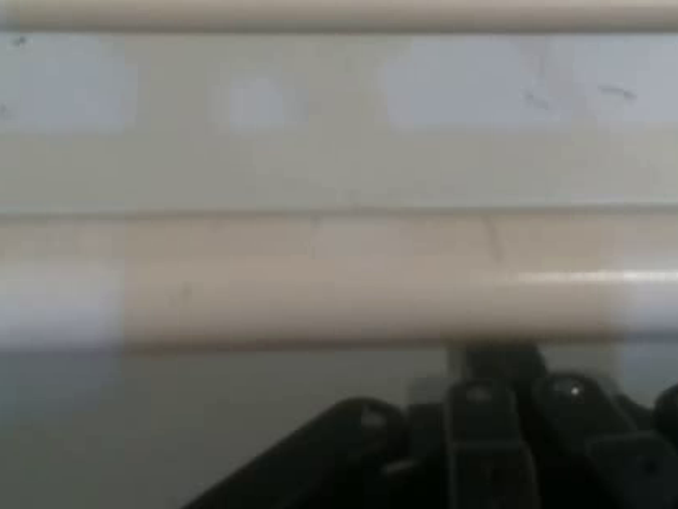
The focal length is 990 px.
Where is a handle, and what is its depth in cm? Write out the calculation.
Position in the image: (309, 294)
Endpoints: (307, 217), (309, 343)
Size in the image = √((309 - 307)² + (343 - 217)²) = 126 px
True size ≈ 1.8 cm
Distance from the camera = focal length · true size / size in the image = 990 · 1.8 / 126 = 14.1 cm
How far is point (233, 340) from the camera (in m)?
0.136
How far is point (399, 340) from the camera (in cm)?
13.9
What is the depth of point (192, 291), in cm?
13.4
